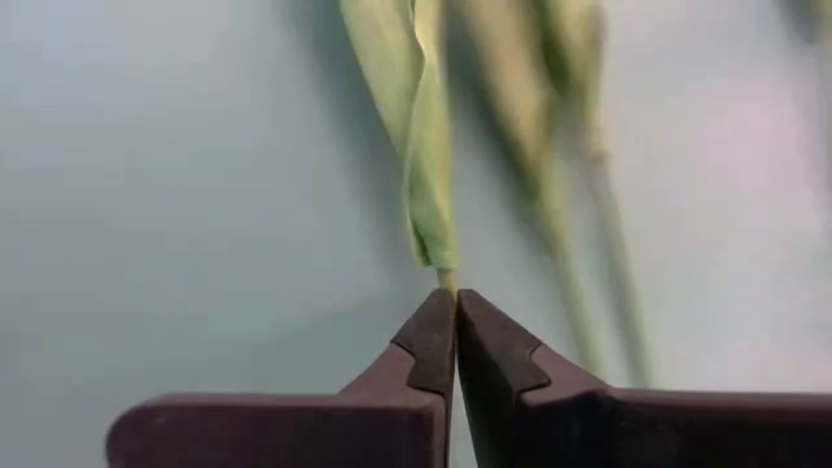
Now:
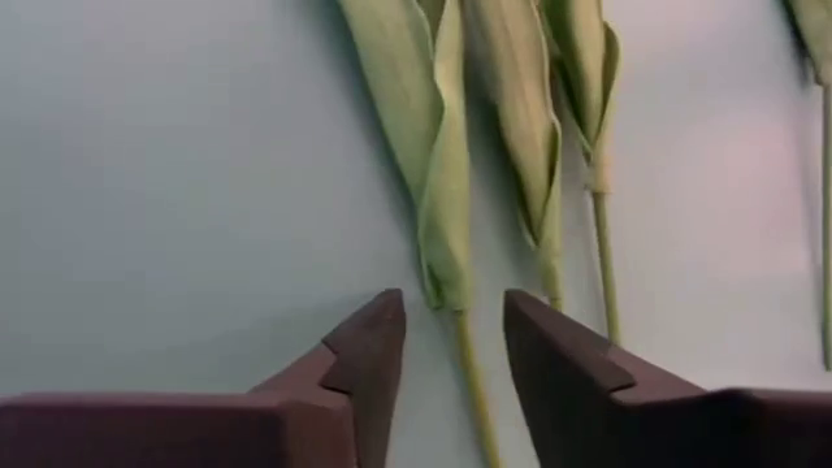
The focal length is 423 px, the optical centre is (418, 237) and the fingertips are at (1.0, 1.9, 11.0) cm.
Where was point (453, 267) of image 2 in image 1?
[437, 221]
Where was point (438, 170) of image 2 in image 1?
[419, 124]
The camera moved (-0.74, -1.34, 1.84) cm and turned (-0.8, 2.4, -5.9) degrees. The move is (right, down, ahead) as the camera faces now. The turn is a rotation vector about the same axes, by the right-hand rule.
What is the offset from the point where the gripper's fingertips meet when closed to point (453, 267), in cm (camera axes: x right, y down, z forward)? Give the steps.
In image 1: (437, 221)
Lens distortion: small
Corrected for the turn = (437, 221) rotated by (0.8, -2.4, 5.9) degrees = (421, 216)
Disparity in y = 216 - 267 = -51 px
Pixels from centre = 216 - 237 = -21 px
Depth = (focal length * move down - pixels from centre * move ahead) / disparity = (423 * (-1.34) - (-21) * 1.84) / (-51) = (-566.82 - (-38.64)) / (-51) = -528.18 / (-51) = 10.4 cm
Right of the camera = (x - centre x) * depth / focal length = (453 - 418) * 10.4 / 423 = 0.9 cm
Down from the camera = (y - centre y) * depth / focal length = (267 - 237) * 10.4 / 423 = 0.7 cm
Offset = (right, down, depth) - fingertips = (0.9, 0.7, 10.4) - (1.0, 1.9, 11.0) = (-0.1, -1.2, -0.6) cm
Is that point where the fingertips would close? maybe
